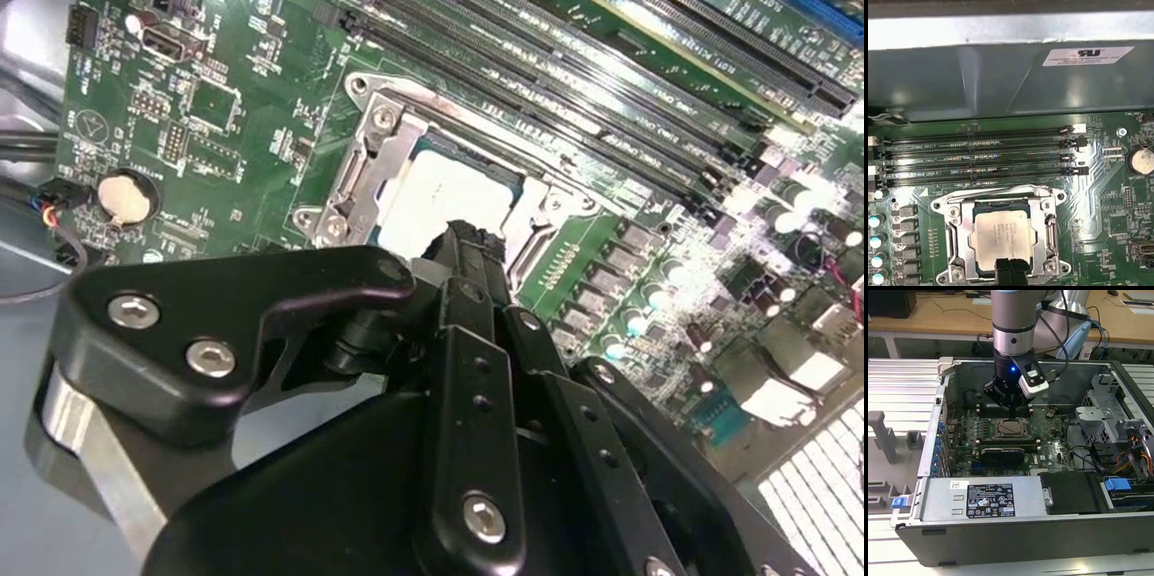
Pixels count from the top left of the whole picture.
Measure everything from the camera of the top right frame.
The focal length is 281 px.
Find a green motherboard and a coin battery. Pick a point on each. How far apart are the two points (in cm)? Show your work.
Green motherboard: pixel (1107, 225), depth ≈ 21.7 cm
Coin battery: pixel (1141, 160), depth ≈ 21.3 cm
Gap across the image ≈ 5.6 cm
Depth gap = 21.7 − 21.3 = 0.4 cm
Straight-line distance = √(gap across the image² + depth gap²) = √(5.6² + 0.4²) = 5.6 cm
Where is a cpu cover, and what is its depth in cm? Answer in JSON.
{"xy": [1004, 235], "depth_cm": 20.4}
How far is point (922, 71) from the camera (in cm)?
12.0
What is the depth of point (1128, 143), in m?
0.219
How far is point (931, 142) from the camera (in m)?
0.208
